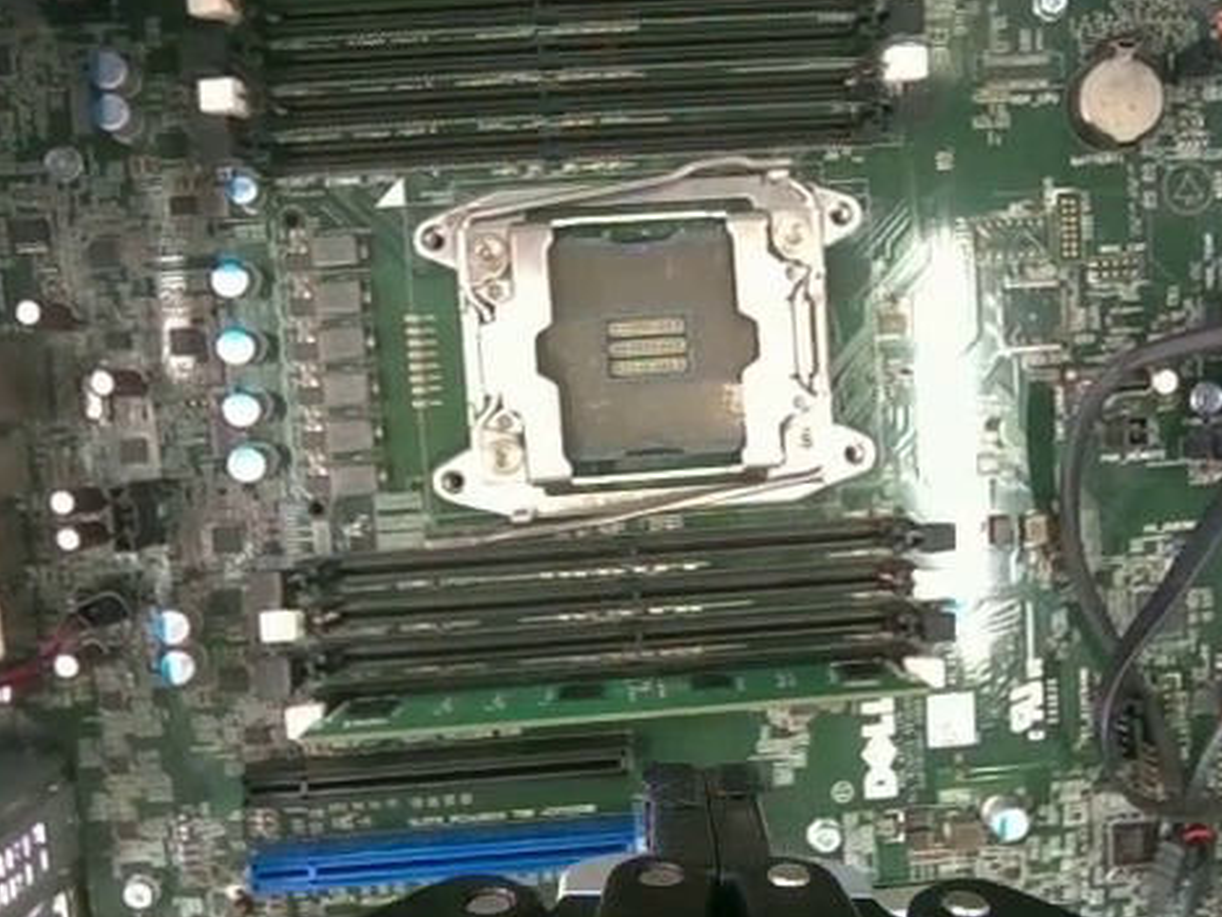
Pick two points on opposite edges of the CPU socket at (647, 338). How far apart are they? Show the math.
Real span ≈ 8.4 cm
Opposite edges: (465, 354), (827, 324)
Span in pixels = √((827 − 465)² + (354 − 324)²) = 363 px
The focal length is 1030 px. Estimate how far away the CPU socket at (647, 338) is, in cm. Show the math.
Depth = focal length × real span / span in pixels = 1030 × 8.4 / 363 = 23.8 cm
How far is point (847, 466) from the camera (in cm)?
24.4
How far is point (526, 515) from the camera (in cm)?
23.8
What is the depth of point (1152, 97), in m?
0.237
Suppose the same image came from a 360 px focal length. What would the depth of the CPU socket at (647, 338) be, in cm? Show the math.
Depth = focal length × real span / span in pixels = 360 × 8.4 / 363 = 8.3 cm
